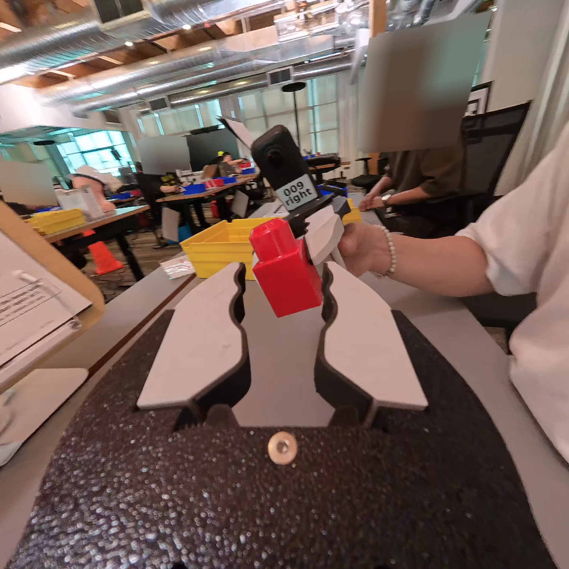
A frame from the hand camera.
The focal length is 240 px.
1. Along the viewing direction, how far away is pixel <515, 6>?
98.6 inches
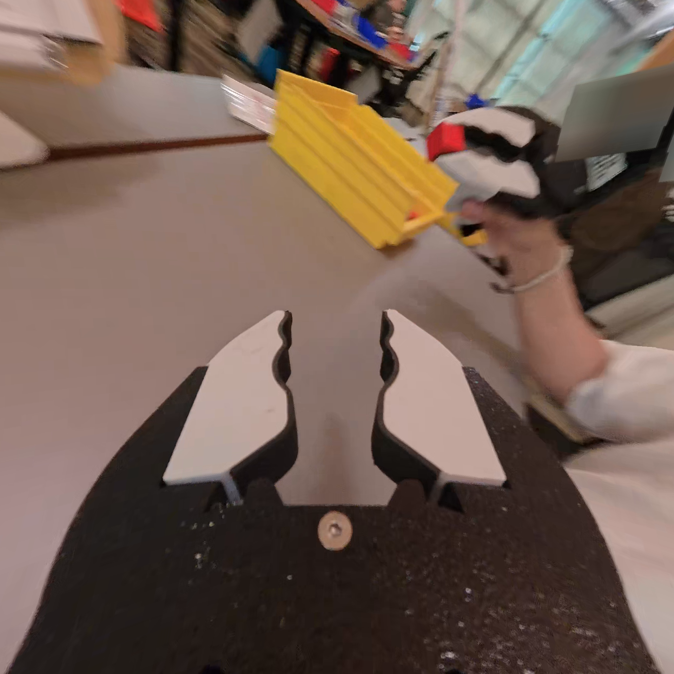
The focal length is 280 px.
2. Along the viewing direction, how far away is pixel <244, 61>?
114.3 inches
